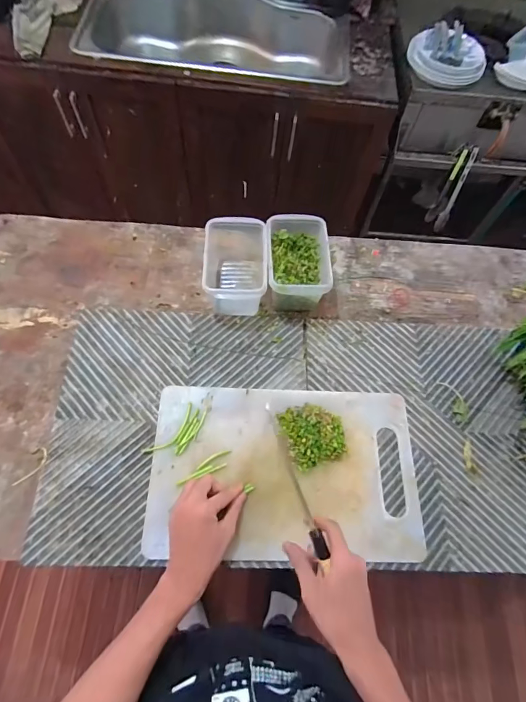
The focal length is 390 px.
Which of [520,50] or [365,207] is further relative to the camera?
[365,207]

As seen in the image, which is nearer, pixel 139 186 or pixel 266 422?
pixel 266 422

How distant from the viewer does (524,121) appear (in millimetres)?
1238

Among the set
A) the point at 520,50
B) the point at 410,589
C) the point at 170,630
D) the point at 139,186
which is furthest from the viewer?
the point at 139,186

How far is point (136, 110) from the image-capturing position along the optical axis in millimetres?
1268

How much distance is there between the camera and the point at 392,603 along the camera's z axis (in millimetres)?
1317

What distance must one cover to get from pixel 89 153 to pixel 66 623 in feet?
5.207

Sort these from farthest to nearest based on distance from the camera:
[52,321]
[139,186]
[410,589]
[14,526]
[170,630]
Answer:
[139,186]
[410,589]
[52,321]
[14,526]
[170,630]

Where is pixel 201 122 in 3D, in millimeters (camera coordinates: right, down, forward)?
(-200, -744, 1278)

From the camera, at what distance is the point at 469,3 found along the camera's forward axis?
4.201 ft

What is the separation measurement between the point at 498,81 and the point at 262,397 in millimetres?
1206

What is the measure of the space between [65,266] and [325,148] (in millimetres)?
890

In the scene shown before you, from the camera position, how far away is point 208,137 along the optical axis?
1321 mm

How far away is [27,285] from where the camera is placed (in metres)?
0.714

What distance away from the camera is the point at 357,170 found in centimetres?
129.0

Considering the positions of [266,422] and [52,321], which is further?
[52,321]

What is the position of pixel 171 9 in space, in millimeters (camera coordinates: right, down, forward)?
(-321, -1194, 1376)

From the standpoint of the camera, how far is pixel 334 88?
1143mm

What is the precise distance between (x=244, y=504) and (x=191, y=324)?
1.024 ft

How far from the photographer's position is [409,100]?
114.7 centimetres

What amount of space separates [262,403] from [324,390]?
10.9 centimetres

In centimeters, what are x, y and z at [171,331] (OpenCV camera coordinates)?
(-15.9, -3.4, 68.2)

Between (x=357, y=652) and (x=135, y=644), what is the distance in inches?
9.25
